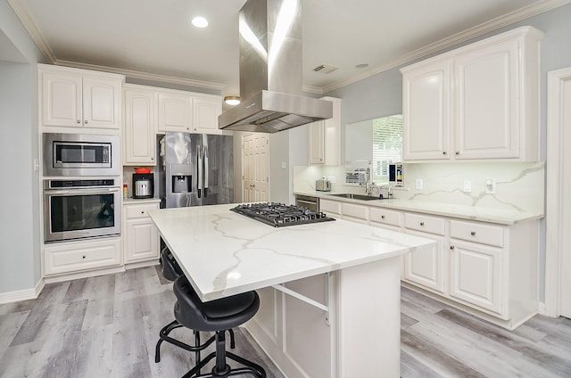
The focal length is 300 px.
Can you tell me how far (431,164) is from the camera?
11.4 ft

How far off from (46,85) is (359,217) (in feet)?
12.4

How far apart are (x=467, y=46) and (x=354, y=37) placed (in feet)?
3.57

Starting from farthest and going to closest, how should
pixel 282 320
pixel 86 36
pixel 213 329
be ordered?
1. pixel 86 36
2. pixel 282 320
3. pixel 213 329

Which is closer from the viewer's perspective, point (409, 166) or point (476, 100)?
point (476, 100)

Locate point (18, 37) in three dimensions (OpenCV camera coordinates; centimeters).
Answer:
(-231, -131, 263)

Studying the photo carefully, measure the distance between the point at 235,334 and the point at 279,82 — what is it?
1891mm

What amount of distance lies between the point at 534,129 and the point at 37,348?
4173 millimetres

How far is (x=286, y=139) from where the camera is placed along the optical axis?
16.4ft

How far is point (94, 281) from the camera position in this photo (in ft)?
11.5

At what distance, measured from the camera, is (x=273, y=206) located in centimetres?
271

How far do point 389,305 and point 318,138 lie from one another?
11.8 ft

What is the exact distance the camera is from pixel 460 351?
2066mm

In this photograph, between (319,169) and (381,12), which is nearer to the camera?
(381,12)

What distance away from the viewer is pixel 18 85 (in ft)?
9.57

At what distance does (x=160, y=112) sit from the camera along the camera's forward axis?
417 cm

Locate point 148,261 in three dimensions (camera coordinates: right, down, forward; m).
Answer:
(-1.83, 0.97, 4.05)

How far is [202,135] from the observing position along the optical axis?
169 inches

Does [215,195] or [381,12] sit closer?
[381,12]

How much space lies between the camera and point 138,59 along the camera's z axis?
12.4ft

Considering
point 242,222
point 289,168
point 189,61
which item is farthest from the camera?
point 289,168

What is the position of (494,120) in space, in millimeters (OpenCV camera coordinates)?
(1765, -576, 2562)

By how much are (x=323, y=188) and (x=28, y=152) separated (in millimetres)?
3699
